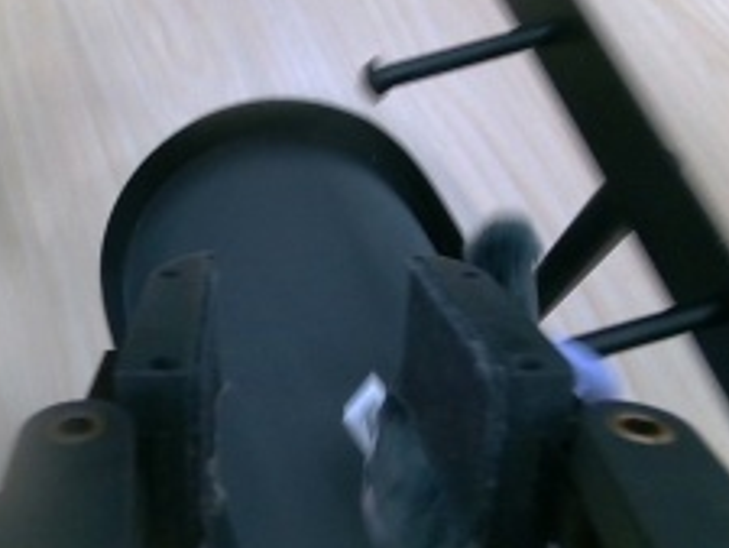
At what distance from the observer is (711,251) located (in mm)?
134

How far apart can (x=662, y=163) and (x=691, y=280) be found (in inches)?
0.87

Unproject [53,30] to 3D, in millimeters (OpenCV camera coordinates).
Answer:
(-173, -136, 369)

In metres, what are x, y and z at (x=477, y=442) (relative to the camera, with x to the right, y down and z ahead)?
(0.012, 0.019, 0.082)

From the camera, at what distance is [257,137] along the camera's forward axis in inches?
13.58

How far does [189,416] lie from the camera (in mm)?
71

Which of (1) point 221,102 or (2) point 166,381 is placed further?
(1) point 221,102

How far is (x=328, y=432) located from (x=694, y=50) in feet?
0.869

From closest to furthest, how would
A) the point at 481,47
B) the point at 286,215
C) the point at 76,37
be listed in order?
the point at 481,47
the point at 286,215
the point at 76,37

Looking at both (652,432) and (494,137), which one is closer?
(652,432)

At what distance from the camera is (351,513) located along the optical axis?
0.294m

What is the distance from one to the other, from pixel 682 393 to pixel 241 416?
7.35 inches

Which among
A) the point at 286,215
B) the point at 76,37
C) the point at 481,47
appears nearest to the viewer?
the point at 481,47

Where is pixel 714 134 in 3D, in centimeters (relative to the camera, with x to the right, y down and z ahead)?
(16.4, -6.7, 36.5)

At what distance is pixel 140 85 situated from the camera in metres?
0.359

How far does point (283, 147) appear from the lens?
346mm

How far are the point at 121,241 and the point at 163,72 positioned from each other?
4.07 inches

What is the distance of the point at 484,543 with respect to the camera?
8.2 cm

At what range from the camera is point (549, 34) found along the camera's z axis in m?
0.158

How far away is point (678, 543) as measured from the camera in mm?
59

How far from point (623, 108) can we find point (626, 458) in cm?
9.4

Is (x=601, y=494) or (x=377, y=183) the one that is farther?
(x=377, y=183)

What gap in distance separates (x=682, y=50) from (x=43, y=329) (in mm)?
344
